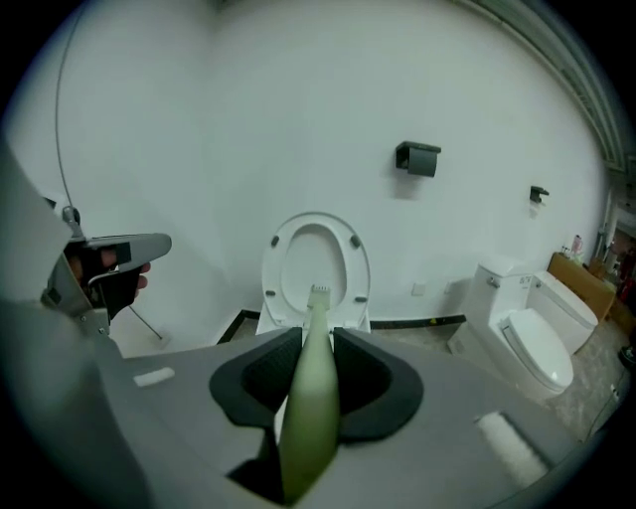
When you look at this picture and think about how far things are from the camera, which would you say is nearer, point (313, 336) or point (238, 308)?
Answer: Point (313, 336)
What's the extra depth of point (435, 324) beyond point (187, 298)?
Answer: Approx. 26.8 centimeters
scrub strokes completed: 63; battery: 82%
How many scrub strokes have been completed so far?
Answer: 63 scrub strokes
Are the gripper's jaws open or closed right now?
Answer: The gripper is closed around a green handle.
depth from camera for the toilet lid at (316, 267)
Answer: Approx. 50.6 centimeters
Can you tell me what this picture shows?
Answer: A gripper holds a green-handled brush in front of a white toilet with its lid up, with more white toilet fixtures off to the right against a white wall.
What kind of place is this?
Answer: A bathroom-like area with white walls
